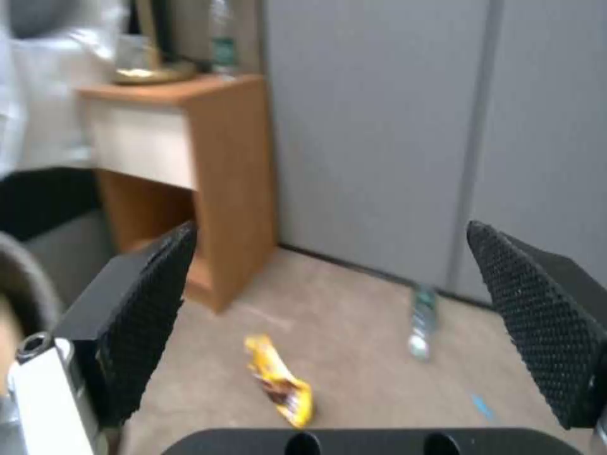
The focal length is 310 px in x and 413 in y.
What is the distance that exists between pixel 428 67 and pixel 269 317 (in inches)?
23.66

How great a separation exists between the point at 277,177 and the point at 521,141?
25.87 inches

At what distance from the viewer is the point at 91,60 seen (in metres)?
0.83

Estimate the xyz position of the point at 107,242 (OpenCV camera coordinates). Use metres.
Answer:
(-0.615, 0.040, 0.952)

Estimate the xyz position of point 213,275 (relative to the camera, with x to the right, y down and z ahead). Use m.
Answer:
(-0.236, 0.097, 0.790)

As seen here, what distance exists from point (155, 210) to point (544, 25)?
1.10 meters

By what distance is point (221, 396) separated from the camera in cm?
64.5

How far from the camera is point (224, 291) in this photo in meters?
0.83

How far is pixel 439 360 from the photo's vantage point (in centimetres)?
69.6

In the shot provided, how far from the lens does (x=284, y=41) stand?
84.2 centimetres

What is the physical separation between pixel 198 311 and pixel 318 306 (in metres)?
0.33

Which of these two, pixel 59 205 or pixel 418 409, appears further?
pixel 59 205

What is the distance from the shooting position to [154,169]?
2.432 ft

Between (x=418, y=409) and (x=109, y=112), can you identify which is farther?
(x=109, y=112)

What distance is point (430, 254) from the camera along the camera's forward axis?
848 mm

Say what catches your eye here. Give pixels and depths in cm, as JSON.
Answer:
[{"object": "small bottle", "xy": [422, 319], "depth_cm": 75.3}, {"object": "yellow wrapper", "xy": [278, 380], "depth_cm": 64.4}]

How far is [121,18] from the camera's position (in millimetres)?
901

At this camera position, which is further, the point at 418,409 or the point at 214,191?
the point at 214,191
